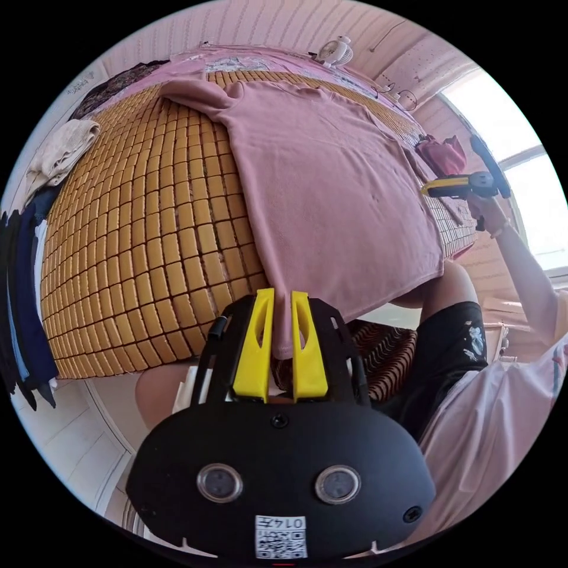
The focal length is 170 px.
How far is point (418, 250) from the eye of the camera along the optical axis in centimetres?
32.4

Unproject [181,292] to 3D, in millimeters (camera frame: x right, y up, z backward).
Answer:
(-136, -4, -188)

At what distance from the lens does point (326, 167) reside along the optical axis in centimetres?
26.1

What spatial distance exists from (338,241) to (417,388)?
32.6cm

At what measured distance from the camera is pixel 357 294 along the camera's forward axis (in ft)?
0.87

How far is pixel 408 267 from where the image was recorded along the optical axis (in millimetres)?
308

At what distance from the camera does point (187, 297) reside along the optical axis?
0.19 m

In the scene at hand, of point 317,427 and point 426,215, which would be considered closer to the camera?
point 317,427

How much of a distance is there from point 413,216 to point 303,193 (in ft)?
1.03

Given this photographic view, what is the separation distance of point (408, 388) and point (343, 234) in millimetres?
341

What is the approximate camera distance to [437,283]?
0.36 m

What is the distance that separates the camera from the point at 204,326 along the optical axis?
7.67 inches

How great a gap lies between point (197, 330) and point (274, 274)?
0.12 metres

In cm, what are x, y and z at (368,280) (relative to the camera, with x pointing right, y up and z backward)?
(14.2, 1.6, -27.2)

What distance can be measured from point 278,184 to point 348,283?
0.19m

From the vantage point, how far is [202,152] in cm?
20.3

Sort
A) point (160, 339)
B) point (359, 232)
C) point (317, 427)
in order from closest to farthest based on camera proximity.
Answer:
point (317, 427)
point (160, 339)
point (359, 232)

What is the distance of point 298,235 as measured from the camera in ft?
0.78

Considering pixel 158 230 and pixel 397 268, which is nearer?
pixel 158 230

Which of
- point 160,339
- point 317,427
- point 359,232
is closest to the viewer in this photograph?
point 317,427

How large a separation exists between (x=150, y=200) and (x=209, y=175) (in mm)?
100

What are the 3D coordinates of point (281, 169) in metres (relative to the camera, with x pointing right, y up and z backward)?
(-0.010, 0.201, -0.235)
